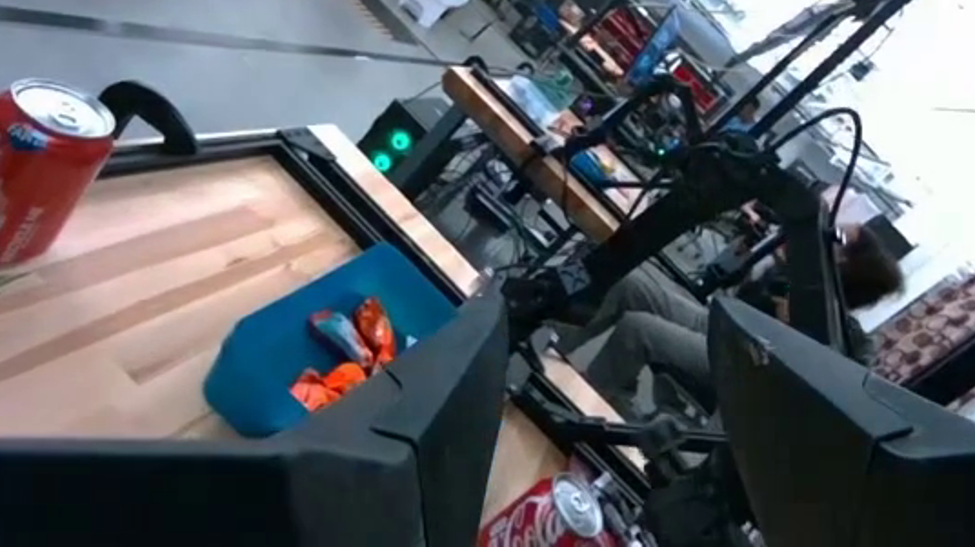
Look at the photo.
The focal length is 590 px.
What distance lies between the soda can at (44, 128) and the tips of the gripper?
41.8 cm
